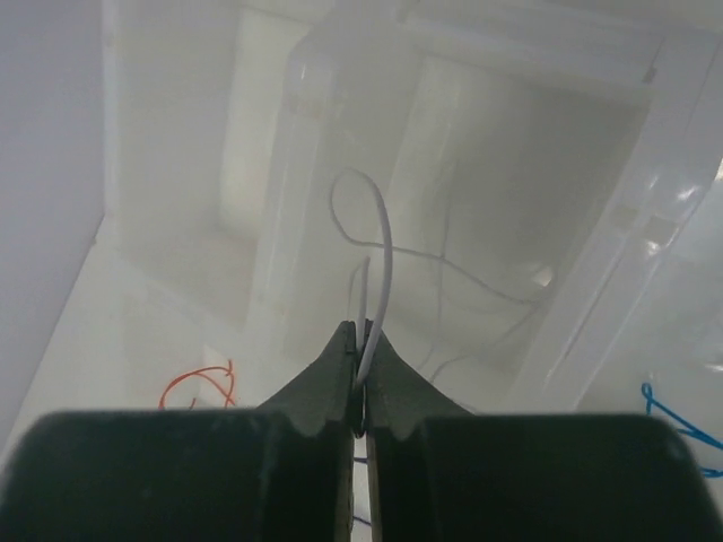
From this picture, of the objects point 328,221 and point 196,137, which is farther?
point 196,137

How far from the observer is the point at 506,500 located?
1.17 inches

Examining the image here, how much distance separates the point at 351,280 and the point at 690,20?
0.18 m

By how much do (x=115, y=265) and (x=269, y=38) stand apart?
15.9cm

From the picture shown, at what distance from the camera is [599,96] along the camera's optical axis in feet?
0.57

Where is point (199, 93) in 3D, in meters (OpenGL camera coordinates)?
(-0.095, 0.107, -0.255)

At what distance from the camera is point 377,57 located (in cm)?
18.3

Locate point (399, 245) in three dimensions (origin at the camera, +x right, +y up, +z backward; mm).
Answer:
(20, 18, -245)

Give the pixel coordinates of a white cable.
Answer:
(386,250)

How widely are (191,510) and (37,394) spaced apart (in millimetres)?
672

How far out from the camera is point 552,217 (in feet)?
0.67

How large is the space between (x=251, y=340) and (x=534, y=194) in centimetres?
15.2

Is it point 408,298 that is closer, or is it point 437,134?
point 437,134

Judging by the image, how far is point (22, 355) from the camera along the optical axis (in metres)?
0.48

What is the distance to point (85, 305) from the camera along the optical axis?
43.3cm

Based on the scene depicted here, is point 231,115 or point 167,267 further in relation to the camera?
point 231,115

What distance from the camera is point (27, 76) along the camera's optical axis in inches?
9.18

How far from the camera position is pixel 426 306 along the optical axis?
249 mm
